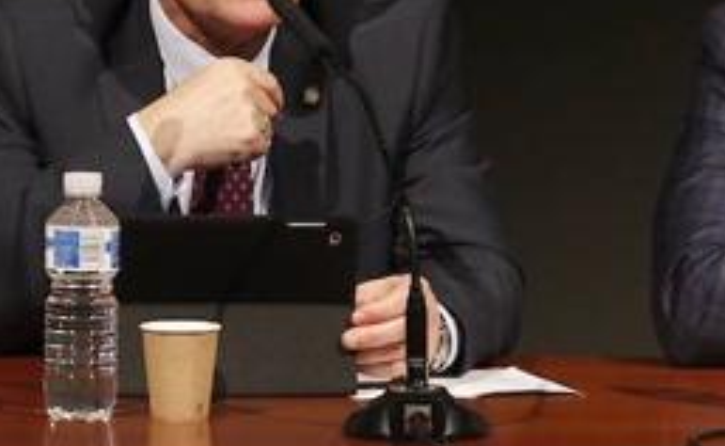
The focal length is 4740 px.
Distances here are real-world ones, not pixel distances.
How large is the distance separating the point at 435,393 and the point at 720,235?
1526 millimetres

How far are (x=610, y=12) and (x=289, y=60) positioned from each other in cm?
354

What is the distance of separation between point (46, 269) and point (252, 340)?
31 cm

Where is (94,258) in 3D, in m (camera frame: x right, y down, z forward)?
(-0.28, 0.04, 5.02)

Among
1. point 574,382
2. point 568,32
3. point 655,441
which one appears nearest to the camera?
point 655,441

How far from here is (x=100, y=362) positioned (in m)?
5.07

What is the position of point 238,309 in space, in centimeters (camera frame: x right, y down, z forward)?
(-14, 10, 534)

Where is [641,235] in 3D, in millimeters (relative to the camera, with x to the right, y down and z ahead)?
(595, 27, 10093)

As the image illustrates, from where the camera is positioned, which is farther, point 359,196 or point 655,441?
point 359,196

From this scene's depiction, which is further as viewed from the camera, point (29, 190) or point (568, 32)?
point (568, 32)

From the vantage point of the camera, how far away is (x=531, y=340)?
398 inches

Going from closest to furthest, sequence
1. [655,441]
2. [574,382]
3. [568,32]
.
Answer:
[655,441] → [574,382] → [568,32]

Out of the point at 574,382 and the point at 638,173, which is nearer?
the point at 574,382

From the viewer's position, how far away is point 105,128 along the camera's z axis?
20.2ft

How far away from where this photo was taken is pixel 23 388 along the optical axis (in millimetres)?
5501

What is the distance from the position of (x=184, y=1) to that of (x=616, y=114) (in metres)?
3.82

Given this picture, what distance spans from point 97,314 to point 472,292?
0.97m

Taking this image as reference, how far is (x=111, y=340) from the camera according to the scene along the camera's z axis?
5136mm

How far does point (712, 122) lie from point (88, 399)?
5.45ft

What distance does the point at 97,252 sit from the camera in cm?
501

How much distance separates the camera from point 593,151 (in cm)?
1006

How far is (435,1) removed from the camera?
21.6 feet

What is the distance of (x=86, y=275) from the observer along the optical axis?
5.18 meters
